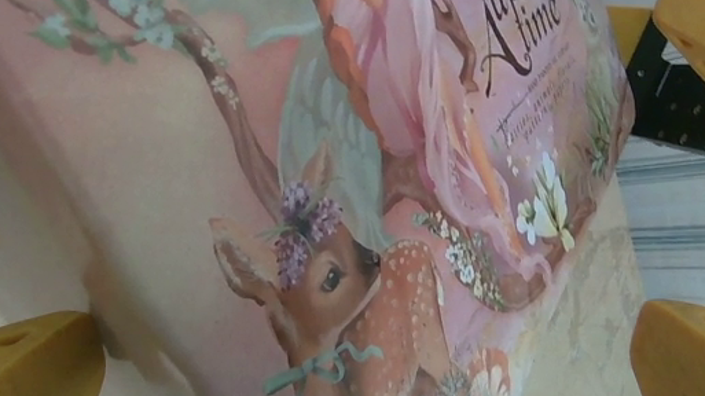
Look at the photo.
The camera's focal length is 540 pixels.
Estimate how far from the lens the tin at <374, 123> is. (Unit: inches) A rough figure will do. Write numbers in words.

four inches

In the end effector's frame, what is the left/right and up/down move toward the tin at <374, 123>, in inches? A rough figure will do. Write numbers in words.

right zero inches / up one inch

